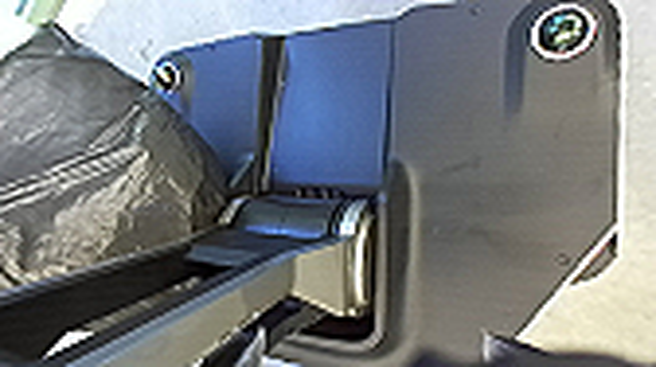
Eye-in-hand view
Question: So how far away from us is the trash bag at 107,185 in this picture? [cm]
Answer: 31.4cm

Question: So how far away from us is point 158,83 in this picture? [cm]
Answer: 57.2cm

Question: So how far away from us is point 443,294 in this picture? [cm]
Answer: 37.5cm

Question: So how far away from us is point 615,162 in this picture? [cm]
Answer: 33.5cm

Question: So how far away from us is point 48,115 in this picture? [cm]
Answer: 32.6cm

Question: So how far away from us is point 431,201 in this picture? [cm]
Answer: 39.3cm

